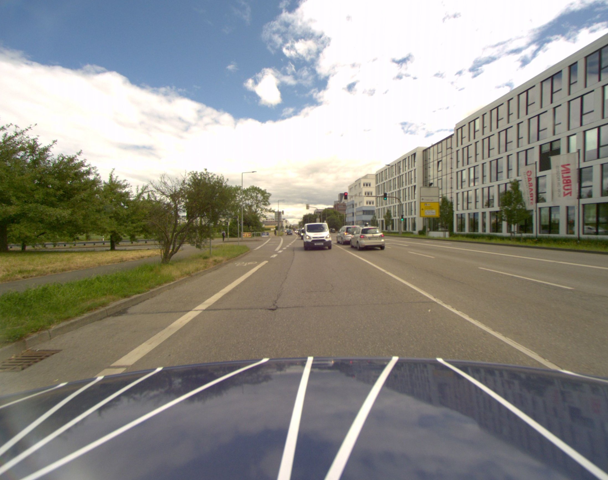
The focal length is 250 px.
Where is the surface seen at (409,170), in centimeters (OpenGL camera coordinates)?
(2412, 1588, -5637)

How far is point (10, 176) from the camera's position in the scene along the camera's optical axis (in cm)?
1166

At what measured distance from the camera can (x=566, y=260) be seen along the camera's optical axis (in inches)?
392

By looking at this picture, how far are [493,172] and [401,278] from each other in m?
36.7

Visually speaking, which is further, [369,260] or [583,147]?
[583,147]

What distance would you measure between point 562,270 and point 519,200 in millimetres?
21268

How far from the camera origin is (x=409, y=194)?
5679cm

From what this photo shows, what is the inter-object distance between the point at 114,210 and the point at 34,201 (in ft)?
18.3

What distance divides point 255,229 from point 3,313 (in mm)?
53661

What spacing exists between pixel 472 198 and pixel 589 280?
119 ft

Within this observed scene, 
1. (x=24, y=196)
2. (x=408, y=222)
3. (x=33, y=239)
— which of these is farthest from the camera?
(x=408, y=222)

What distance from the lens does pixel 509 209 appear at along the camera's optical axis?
25.0 meters

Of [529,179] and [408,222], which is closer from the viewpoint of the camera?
[529,179]

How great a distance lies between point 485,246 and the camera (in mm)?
17008

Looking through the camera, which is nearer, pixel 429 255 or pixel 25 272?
pixel 25 272

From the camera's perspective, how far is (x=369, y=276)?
27.0 ft

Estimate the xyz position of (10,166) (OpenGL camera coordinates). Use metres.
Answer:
(-13.52, 3.40, -11.88)

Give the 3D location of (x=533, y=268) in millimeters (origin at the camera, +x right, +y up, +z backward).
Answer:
(8069, -981, -8618)

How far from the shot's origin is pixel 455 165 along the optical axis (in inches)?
1608

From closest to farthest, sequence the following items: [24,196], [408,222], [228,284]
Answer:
1. [228,284]
2. [24,196]
3. [408,222]

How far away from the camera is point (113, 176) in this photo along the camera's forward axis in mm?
21787

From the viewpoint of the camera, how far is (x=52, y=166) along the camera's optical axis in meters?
13.4

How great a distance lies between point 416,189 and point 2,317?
58.2m
